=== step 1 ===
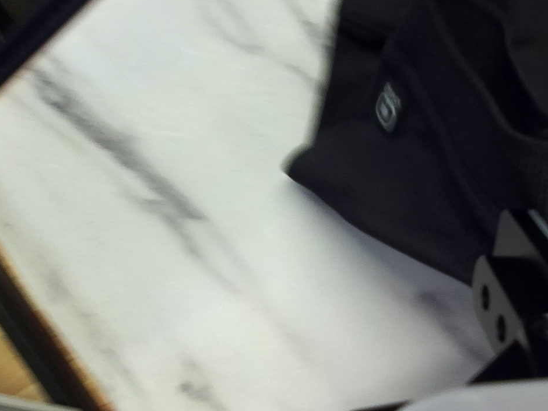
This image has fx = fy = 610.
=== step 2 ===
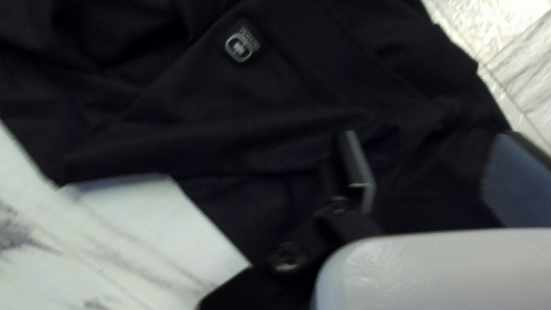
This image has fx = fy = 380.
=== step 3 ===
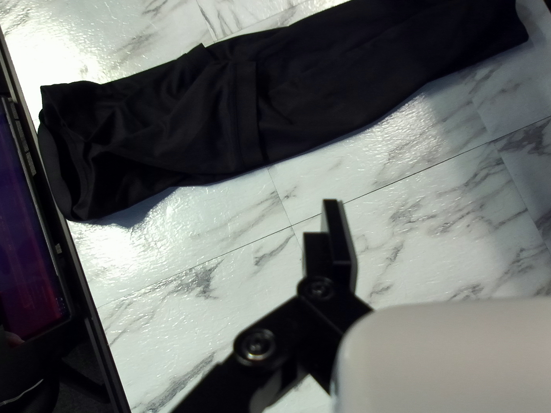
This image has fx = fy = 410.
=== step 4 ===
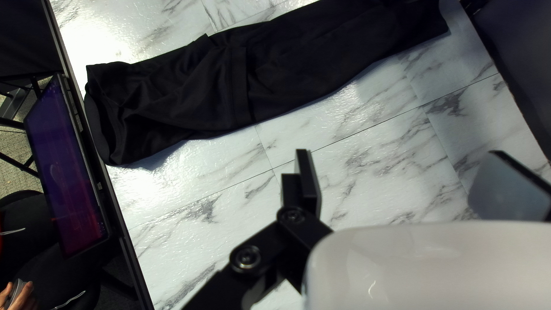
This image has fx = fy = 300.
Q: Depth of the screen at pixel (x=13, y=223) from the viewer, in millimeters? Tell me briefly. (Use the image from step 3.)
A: The camera is 643 mm from the screen at pixel (x=13, y=223).
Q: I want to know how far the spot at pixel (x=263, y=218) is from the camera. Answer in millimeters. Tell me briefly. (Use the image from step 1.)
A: Somewhere near 357 mm.
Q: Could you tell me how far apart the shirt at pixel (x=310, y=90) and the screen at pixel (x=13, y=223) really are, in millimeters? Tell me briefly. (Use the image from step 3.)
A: Somewhere around 500 mm.
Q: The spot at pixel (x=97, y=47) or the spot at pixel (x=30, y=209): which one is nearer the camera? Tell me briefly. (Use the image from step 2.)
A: The spot at pixel (x=97, y=47).
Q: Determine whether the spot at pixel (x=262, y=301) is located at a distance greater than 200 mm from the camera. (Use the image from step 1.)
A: Yes
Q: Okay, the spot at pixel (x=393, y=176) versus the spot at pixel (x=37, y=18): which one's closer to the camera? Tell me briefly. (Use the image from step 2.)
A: The spot at pixel (x=37, y=18), I think.
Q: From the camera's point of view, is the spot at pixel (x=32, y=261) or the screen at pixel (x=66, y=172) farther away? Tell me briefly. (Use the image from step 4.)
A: Looks like the spot at pixel (x=32, y=261).
